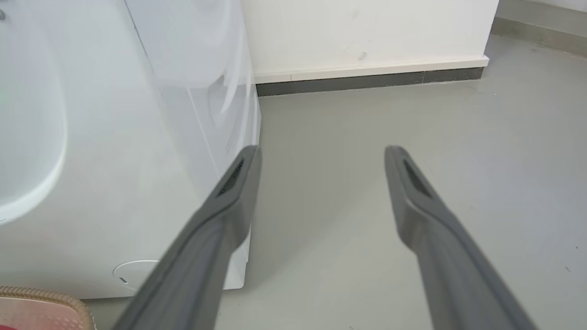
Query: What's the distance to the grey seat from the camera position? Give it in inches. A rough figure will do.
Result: Grey seat not found.
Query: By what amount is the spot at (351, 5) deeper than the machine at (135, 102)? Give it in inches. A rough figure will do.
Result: 20 inches.
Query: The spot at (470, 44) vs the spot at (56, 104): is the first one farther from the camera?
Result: Yes.
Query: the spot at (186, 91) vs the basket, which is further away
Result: The basket.
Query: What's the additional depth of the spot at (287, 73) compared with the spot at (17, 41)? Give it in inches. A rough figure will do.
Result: 26 inches.
